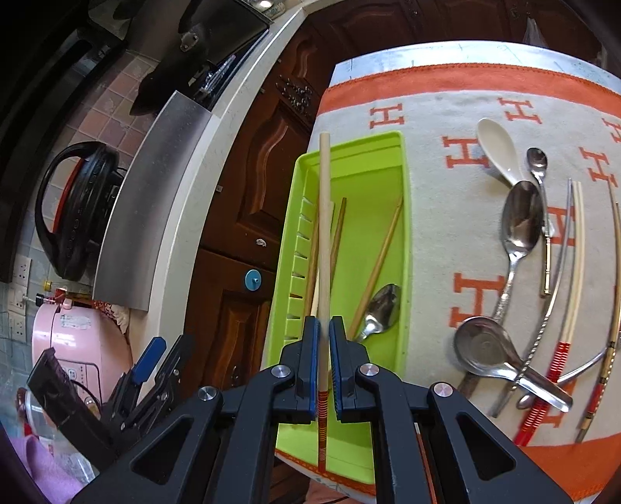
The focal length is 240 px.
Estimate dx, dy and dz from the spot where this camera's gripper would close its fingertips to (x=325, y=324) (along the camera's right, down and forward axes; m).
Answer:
(0.001, -0.005, -0.003)

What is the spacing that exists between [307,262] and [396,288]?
0.098 meters

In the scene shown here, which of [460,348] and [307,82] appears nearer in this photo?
[460,348]

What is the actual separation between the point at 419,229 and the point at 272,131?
376mm

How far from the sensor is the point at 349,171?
24.9 cm

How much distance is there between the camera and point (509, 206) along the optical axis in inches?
5.69

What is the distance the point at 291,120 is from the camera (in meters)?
0.462

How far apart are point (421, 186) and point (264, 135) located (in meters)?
0.336

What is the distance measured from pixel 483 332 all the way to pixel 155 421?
0.786 ft

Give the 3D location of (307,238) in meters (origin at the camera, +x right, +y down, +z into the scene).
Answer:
(-0.014, -0.029, 0.250)

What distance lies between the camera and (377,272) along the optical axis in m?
0.213

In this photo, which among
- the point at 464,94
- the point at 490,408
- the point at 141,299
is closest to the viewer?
the point at 490,408

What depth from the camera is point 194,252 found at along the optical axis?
283 mm

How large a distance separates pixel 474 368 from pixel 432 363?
39 mm

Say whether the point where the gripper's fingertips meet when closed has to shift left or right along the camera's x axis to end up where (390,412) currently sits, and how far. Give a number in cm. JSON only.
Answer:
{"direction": "right", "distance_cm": 2.0}

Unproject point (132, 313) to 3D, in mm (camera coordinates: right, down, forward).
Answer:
(-343, 85, 326)

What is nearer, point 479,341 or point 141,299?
point 479,341

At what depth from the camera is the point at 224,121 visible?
0.979 feet

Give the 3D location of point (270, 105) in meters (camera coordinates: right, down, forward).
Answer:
(-0.104, -0.330, 0.399)

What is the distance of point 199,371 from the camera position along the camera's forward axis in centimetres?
30.7

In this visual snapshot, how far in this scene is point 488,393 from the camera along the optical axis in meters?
0.136

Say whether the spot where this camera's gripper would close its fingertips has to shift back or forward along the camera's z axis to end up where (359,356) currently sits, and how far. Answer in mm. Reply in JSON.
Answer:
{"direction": "back", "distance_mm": 36}

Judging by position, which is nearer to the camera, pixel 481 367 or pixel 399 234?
pixel 481 367

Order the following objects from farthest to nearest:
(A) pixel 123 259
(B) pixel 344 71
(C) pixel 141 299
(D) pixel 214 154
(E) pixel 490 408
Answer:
(B) pixel 344 71 > (D) pixel 214 154 > (C) pixel 141 299 > (A) pixel 123 259 > (E) pixel 490 408

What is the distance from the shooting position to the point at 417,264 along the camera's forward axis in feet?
0.649

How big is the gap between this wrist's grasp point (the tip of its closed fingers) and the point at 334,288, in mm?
106

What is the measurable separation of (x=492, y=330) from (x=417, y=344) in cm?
6.5
